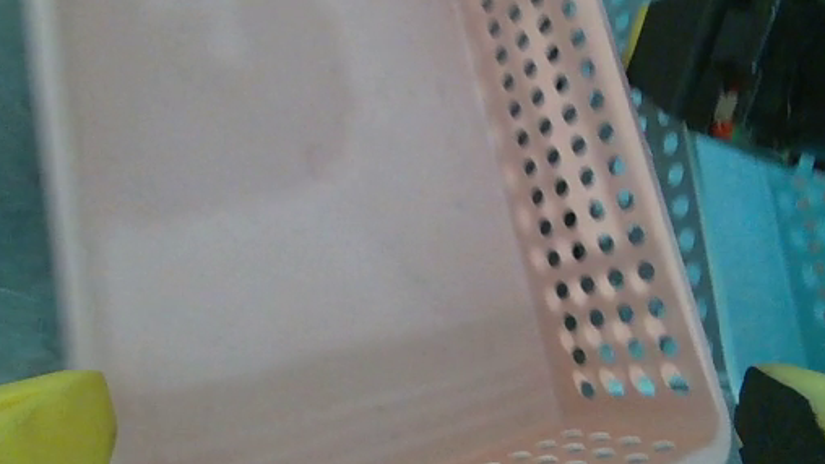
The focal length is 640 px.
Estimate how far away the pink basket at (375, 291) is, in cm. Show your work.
Real size ≈ 22.2 cm
Edge pixels: (50, 182), (632, 111)
Size in the image = √((632 - 50)² + (182 - 111)²) = 586 px
Depth = focal length · real size / size in the image = 640 · 22.2 / 586 = 24.2 cm
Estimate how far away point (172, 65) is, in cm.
25.3
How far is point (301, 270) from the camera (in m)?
0.253
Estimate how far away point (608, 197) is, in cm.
27.2
